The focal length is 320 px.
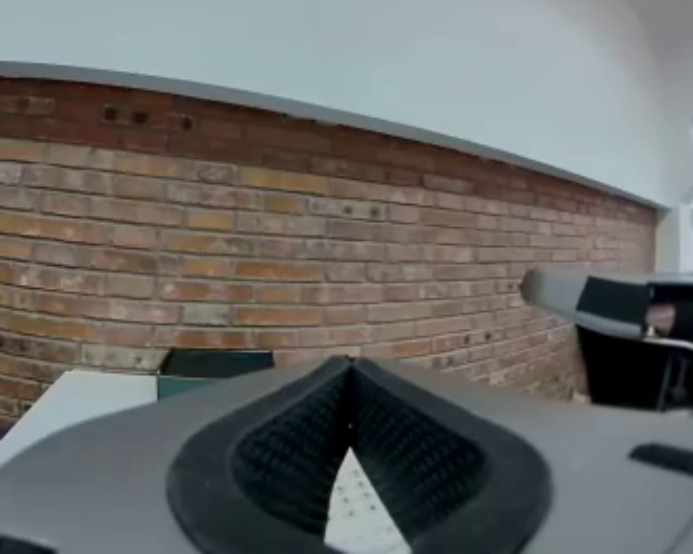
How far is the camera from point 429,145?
0.952 metres

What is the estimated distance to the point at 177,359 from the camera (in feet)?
2.271

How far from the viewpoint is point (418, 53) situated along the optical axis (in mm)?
746

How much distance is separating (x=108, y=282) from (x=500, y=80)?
1320mm

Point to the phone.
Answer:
(353, 498)

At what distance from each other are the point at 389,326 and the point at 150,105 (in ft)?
2.948

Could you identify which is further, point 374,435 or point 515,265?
point 515,265

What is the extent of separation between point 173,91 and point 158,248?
37.4 cm

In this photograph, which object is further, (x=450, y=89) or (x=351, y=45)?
(x=450, y=89)

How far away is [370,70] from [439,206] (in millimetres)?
492

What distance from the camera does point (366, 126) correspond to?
0.787 meters

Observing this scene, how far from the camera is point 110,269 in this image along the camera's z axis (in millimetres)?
662

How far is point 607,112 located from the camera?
1.221m

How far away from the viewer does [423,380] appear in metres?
0.099

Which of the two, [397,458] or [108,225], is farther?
[108,225]

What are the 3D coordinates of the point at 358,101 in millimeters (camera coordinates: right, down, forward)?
(29, -428, 697)

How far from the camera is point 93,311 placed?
65.9 cm

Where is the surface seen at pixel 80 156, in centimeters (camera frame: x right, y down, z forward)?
(-64.2, -25.5, 59.0)
